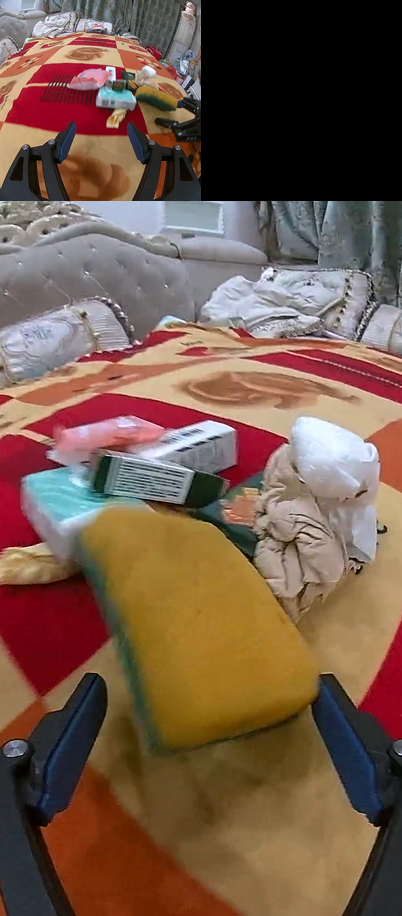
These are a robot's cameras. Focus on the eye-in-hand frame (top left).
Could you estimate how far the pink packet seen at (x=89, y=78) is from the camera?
7.6 in
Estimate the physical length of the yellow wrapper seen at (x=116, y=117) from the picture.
1.8 in
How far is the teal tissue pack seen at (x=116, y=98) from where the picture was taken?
7.0 in
